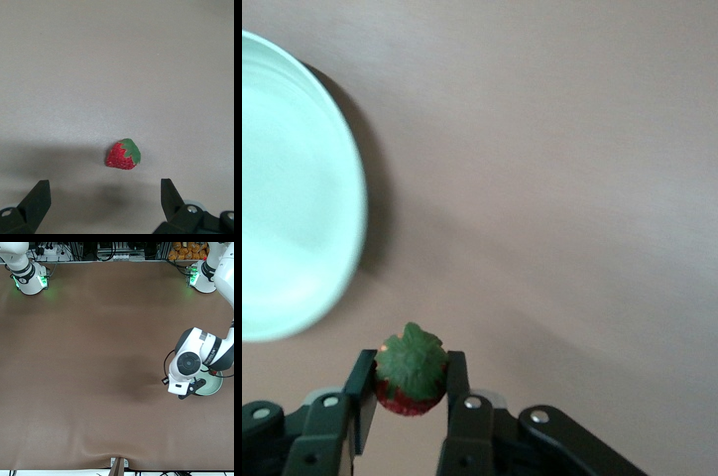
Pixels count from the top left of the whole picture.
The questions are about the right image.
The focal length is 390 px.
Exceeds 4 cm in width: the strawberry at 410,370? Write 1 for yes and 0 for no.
0
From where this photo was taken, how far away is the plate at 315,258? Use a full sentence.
The camera sees the plate at 315,258 at a depth of 25.8 cm.
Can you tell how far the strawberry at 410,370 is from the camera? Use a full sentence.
By my estimate, the strawberry at 410,370 is 13.8 cm from the camera.
